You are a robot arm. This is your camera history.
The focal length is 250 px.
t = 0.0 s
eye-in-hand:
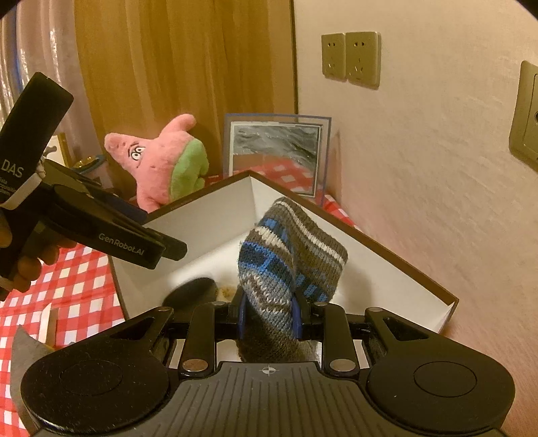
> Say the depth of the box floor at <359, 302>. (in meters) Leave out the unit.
0.303
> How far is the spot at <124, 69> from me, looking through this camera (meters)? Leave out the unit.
0.400
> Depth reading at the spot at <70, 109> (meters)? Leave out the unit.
0.937
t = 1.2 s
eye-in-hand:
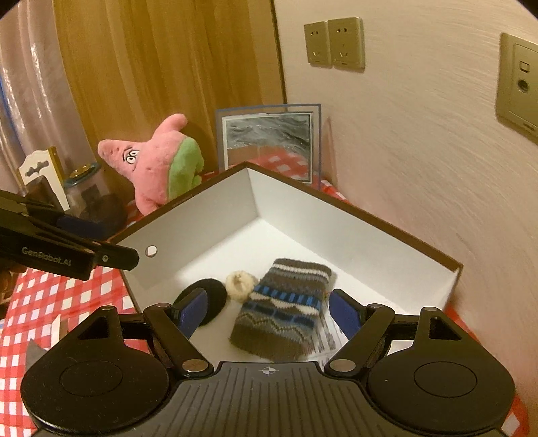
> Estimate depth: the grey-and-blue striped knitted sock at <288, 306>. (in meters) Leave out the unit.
0.291
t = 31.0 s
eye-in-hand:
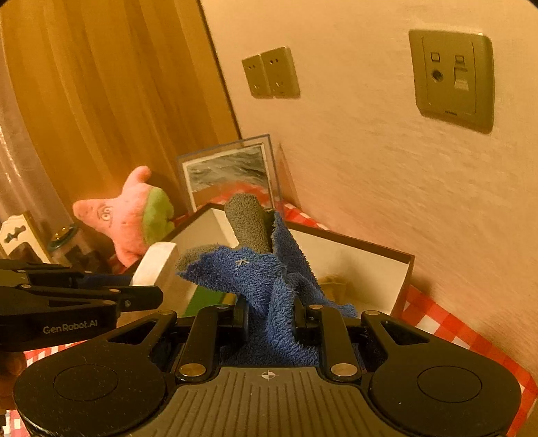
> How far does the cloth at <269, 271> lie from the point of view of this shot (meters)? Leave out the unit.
0.122
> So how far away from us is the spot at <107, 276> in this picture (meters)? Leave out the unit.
0.194
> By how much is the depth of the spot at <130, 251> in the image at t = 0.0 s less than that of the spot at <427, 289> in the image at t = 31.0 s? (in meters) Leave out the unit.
0.155
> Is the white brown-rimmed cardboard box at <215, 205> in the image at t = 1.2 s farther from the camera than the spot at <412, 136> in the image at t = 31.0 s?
yes
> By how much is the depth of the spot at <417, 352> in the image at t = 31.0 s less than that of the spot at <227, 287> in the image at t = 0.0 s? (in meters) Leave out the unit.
0.283
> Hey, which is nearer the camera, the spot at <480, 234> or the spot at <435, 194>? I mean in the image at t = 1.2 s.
spot at <480, 234>
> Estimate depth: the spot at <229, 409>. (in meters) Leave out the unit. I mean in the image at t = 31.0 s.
0.042
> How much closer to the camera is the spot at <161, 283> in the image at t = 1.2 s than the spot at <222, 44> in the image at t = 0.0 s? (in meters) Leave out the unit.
0.065
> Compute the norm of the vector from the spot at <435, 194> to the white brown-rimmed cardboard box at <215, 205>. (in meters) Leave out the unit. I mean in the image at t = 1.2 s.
0.318
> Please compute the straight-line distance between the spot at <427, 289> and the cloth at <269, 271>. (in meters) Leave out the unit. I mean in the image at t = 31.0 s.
0.303
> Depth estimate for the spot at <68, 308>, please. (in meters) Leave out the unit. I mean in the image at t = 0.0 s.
0.334
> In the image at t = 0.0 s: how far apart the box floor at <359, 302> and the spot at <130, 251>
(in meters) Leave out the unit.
0.271
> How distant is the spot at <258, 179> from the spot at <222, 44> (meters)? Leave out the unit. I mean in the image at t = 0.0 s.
0.349
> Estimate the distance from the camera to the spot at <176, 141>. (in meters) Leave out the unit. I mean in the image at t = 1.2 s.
0.484
